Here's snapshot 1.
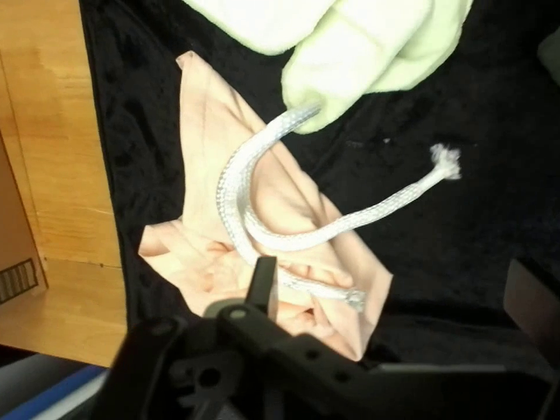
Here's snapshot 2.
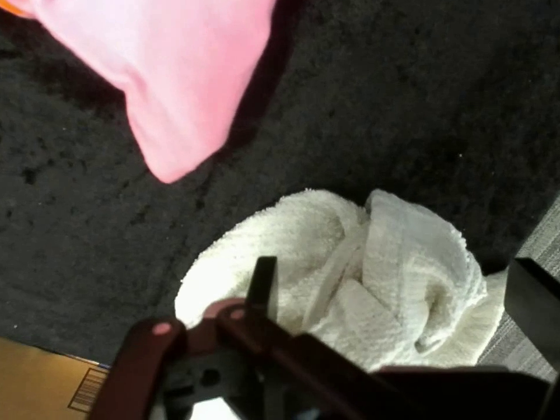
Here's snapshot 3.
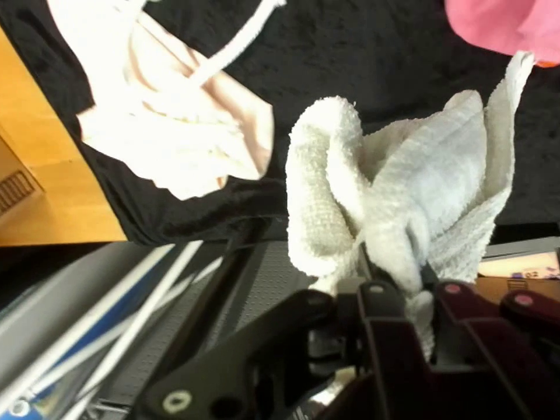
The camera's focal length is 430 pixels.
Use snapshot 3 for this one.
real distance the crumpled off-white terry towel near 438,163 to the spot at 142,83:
41 centimeters
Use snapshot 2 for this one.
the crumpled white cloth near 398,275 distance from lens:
15 centimeters
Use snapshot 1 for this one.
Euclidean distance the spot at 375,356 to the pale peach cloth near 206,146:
27 centimeters
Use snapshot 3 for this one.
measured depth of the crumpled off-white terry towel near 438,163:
16 centimeters
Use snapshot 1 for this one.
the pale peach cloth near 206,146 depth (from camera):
40 centimeters
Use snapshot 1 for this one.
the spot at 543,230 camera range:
35 centimeters
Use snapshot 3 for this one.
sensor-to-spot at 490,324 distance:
10 centimeters
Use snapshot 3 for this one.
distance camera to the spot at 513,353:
9 centimeters
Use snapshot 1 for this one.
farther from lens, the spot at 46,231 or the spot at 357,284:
The spot at 46,231
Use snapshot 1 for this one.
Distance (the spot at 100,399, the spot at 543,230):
37 centimeters
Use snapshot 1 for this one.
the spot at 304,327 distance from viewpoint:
40 centimeters
